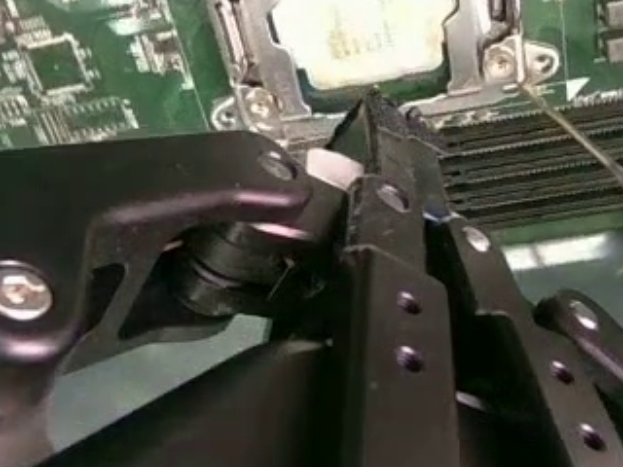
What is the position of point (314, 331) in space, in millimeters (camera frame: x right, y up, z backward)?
(0, -12, -98)

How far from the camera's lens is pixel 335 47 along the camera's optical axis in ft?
0.69

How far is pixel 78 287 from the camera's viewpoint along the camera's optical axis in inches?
2.94

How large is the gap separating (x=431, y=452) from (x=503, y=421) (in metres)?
0.02

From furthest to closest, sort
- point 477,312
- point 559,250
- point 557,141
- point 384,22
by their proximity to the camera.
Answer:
point 559,250 → point 557,141 → point 384,22 → point 477,312

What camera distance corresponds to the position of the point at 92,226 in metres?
0.08

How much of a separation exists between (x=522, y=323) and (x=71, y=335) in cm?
5.7

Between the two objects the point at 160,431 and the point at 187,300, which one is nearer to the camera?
the point at 160,431

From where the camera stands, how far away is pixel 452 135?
22.9 cm

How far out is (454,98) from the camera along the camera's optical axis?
0.22 m

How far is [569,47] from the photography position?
0.699 ft

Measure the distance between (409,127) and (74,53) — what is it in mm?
118

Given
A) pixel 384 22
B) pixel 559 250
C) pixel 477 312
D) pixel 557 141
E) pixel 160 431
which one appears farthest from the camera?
pixel 559 250

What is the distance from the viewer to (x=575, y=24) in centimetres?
20.9

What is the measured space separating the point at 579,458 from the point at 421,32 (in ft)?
0.49

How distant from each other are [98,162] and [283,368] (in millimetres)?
33

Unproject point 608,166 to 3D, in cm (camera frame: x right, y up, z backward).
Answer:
(9.0, 2.0, -23.0)

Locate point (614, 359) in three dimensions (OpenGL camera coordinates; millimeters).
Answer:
(42, -18, -108)

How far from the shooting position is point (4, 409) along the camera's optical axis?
0.07 m

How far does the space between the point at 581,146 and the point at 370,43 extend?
73 mm

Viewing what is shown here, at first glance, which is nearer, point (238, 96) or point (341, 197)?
point (341, 197)

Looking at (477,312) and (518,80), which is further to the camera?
(518,80)

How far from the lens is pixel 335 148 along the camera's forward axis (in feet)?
0.51
